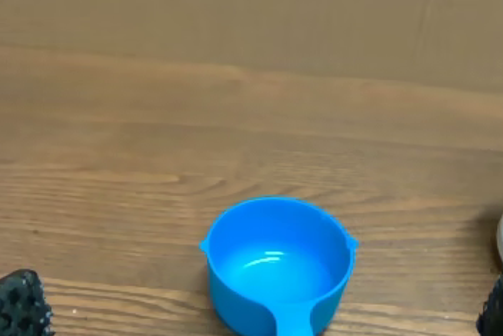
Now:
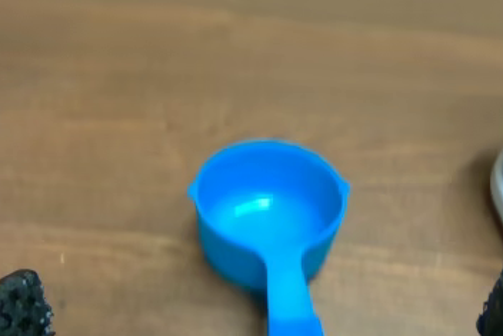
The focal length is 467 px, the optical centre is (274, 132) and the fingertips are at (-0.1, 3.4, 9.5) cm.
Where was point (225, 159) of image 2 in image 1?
[236, 214]
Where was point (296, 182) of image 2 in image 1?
[305, 238]
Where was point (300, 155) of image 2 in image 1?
[308, 212]
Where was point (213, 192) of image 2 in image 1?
[224, 246]
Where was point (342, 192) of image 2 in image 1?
[350, 248]
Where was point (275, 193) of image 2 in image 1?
[285, 249]
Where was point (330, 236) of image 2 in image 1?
[338, 292]
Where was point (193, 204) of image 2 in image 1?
[204, 258]
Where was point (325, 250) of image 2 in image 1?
[333, 307]
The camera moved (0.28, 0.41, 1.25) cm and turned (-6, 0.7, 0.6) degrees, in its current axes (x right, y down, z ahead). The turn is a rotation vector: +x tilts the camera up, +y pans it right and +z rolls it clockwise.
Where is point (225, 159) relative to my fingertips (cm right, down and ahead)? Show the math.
Match in image 1: (236, 214)
Lens distortion: small
With the camera's turn undone = (236, 214) rotated by (6, -0.7, -0.6) degrees = (231, 165)
Shift in x = 231 − 225 = 6 px, too small to triangulate
Estimated depth ≈ 28.7 cm
Right of the camera = (x − centre x) × depth / focal length = (225 − 274) × 28.7 / 467 = -3.0 cm
Down from the camera = (y − centre y) × depth / focal length = (159 − 132) × 28.7 / 467 = 1.7 cm
From the fingertips = (right, down, depth) − fingertips = (-3.0, 1.7, 28.7) − (-0.1, 3.4, 9.5) = (-2.9, -1.7, 19.2) cm
Would the fingertips close on that exact spot? no
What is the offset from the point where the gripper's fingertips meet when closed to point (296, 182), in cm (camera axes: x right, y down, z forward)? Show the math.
Match in image 1: (305, 238)
Lens distortion: small
With the camera's turn undone = (305, 238) rotated by (6, -0.7, -0.6) degrees = (300, 187)
Shift in y = 187 − 182 = 5 px, too small to triangulate
Estimated depth ≈ 30.0 cm
Right of the camera = (x − centre x) × depth / focal length = (296 − 274) × 30.0 / 467 = 1.4 cm
Down from the camera = (y − centre y) × depth / focal length = (182 − 132) × 30.0 / 467 = 3.2 cm
From the fingertips = (right, down, depth) − fingertips = (1.4, 3.2, 30.0) − (-0.1, 3.4, 9.5) = (1.5, -0.2, 20.5) cm
Would the fingertips close on that exact spot? no
